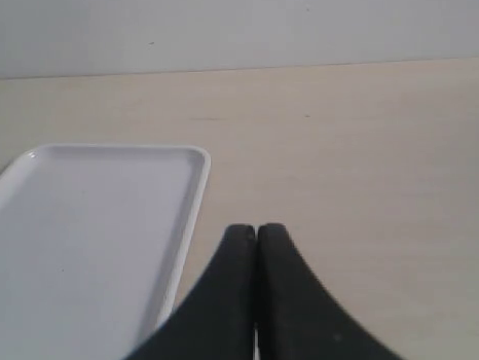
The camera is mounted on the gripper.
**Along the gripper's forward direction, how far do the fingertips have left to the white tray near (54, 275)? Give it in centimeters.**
21.6 cm

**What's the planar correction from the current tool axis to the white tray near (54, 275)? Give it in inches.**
5.7 in left, then 6.5 in down

